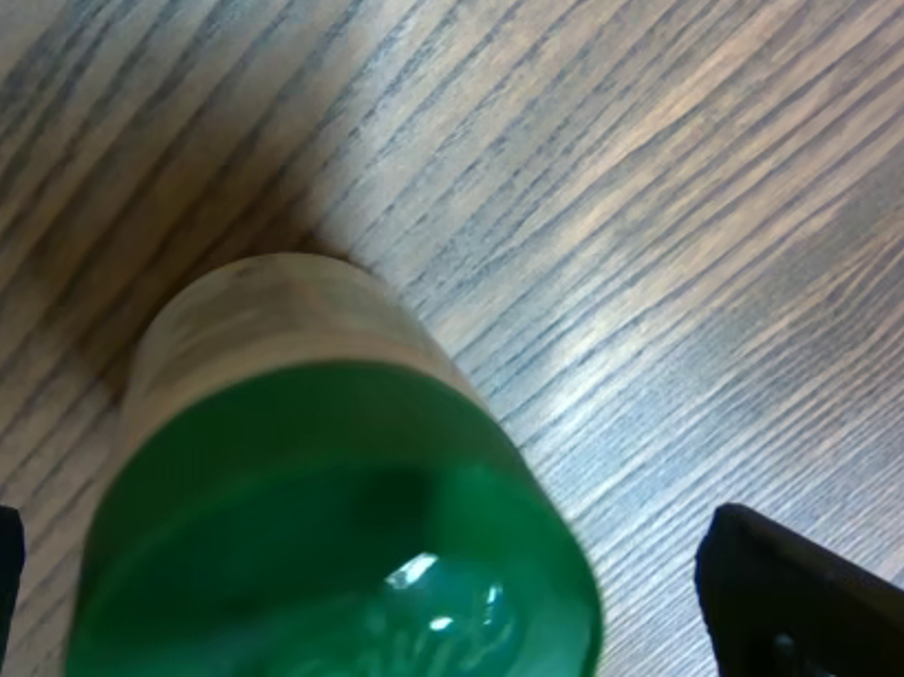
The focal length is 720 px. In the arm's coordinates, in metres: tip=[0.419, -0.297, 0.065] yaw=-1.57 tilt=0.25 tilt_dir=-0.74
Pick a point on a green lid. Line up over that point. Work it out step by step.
Green lid: at (345, 525)
Where the gripper would land: (343, 535)
Gap right in the picture ≈ -0.002 m
Gap up in the picture ≈ 0.012 m
Picture right, in the arm's axes = (cos(yaw), sin(yaw)) = (cos(-1.57), sin(-1.57)) = (0.001, -1.000)
Picture up, in the arm's axes = (-sin(yaw), cos(yaw)) = (1.000, 0.001)
Move = gap right × picture right + gap up × picture up = -0.002 × (0.001, -1.000) + 0.012 × (1.000, 0.001) = (0.012, 0.002) m
Goal = tip + move = (0.419, -0.297) + (0.012, 0.002) = (0.431, -0.295) m
Distance to move = √(0.012² + 0.002²) = 0.012 m
Lined up before the move (within 0.02 m)? 0.012 < 0.02, so yes
